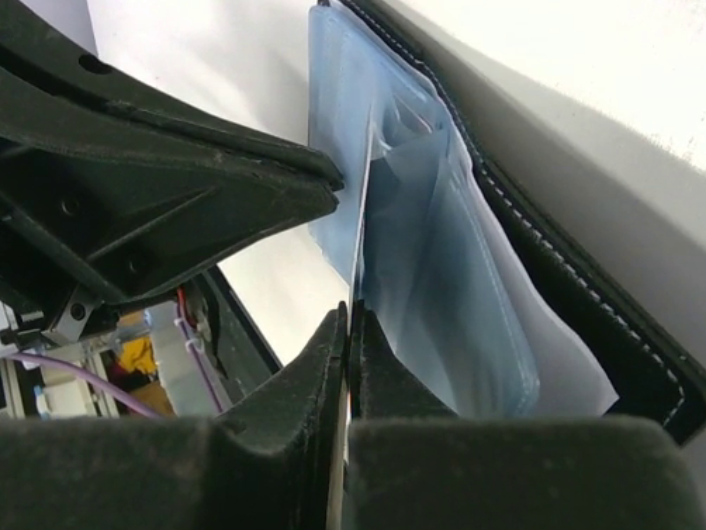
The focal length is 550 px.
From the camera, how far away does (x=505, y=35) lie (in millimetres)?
121

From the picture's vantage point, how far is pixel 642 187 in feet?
0.34

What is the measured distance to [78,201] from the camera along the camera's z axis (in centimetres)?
16.9

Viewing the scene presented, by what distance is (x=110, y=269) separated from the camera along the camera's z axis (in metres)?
0.18

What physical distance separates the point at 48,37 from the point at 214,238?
0.08 meters

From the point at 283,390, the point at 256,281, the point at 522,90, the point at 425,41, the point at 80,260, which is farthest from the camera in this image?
the point at 256,281

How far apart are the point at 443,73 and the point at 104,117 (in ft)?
0.31

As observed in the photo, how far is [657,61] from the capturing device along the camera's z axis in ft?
0.31

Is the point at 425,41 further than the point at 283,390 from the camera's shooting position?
Yes

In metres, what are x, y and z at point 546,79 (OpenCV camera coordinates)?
(0.041, -0.040, 0.115)

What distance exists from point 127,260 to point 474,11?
0.438 ft

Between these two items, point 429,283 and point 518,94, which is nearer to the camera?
point 518,94

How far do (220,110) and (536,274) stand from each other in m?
0.23

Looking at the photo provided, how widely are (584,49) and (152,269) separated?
148 millimetres

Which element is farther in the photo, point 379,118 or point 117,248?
point 117,248

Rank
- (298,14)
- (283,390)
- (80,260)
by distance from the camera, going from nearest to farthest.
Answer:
(283,390) → (80,260) → (298,14)

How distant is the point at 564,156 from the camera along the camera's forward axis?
0.383 feet

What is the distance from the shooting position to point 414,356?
0.508 feet

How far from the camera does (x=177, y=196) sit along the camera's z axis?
0.17 m

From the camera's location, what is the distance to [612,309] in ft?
0.34

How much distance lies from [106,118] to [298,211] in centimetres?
6.1

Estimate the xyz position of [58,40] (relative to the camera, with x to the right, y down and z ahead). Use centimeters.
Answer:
(-8.7, -6.6, 16.2)

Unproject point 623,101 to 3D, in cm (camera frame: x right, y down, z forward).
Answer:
(5.1, -3.1, 10.1)
